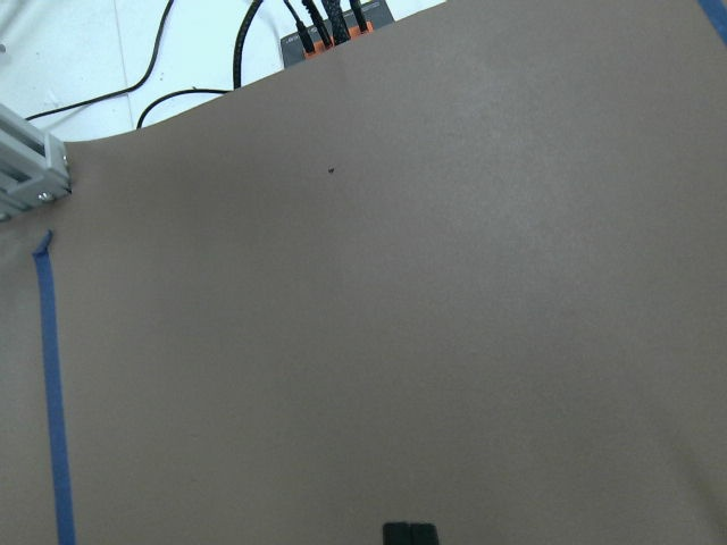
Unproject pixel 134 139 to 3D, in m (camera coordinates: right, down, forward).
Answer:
(-0.146, -0.083, 0.332)

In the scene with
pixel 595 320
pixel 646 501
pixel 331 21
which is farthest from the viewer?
pixel 331 21

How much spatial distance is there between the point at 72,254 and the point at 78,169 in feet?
0.177

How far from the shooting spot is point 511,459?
23.2 cm

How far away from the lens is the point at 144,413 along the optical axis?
0.910 feet

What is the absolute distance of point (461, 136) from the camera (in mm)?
284

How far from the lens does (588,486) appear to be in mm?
222

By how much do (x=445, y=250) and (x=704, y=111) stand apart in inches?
5.67

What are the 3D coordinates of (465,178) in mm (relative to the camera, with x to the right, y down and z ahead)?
(53, -48, 277)

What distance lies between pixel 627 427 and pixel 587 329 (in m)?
0.044

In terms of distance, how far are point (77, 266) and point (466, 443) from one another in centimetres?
24.6

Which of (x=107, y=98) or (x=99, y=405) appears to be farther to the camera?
(x=107, y=98)

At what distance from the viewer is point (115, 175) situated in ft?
1.073

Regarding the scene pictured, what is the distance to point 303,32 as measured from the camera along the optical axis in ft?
1.330

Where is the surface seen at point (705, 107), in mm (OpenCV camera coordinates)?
(169, -81, 259)

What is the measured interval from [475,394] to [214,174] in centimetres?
19.5

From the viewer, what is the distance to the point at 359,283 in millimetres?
273

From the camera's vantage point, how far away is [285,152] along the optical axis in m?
0.307

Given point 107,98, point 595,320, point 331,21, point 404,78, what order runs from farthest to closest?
1. point 107,98
2. point 331,21
3. point 404,78
4. point 595,320

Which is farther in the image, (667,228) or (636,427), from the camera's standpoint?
(667,228)

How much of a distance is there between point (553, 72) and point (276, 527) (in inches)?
10.68

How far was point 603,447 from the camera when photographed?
22.5 cm

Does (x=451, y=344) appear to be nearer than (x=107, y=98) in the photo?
Yes
